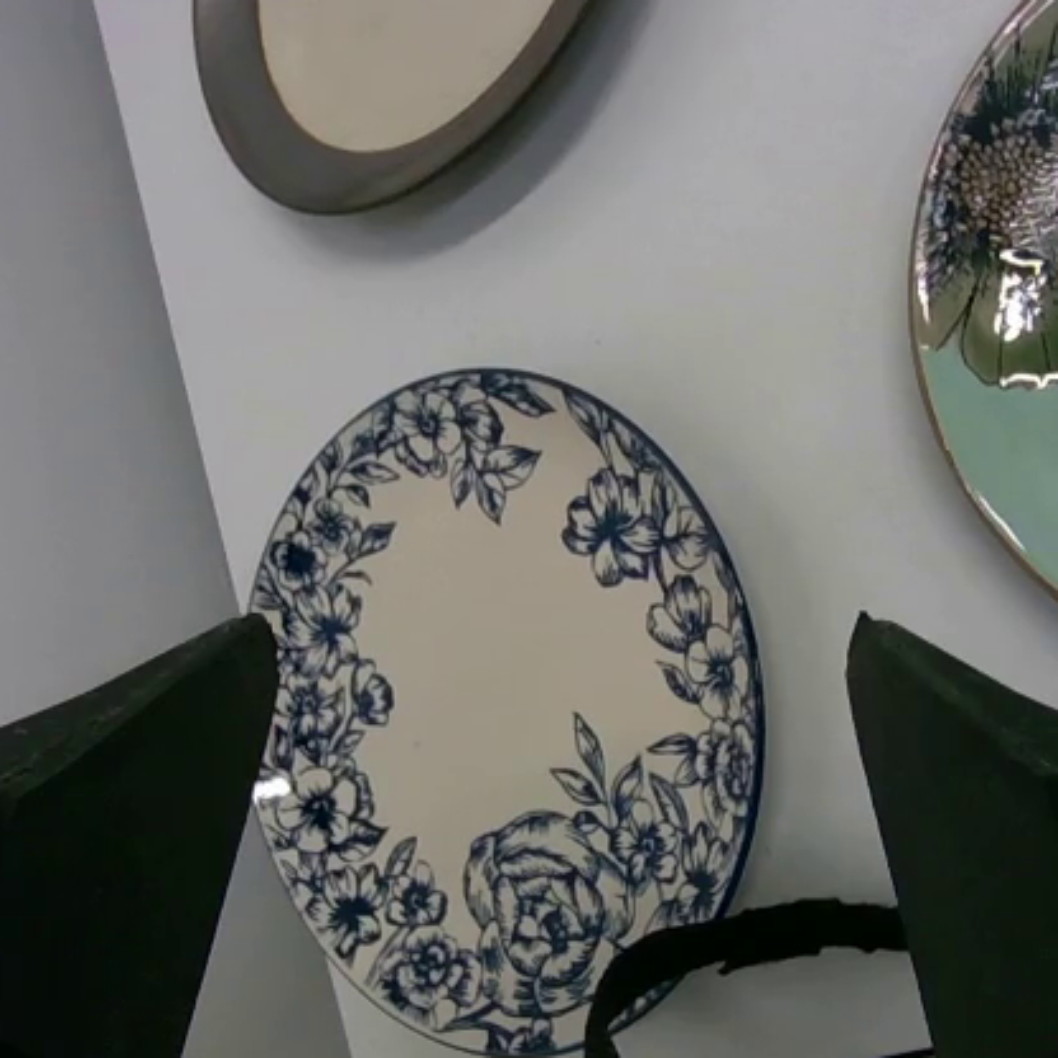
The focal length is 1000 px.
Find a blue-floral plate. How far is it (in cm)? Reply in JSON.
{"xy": [517, 715], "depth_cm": 32.5}
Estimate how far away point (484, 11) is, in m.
0.351
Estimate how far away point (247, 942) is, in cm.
44.1
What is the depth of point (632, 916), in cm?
29.5
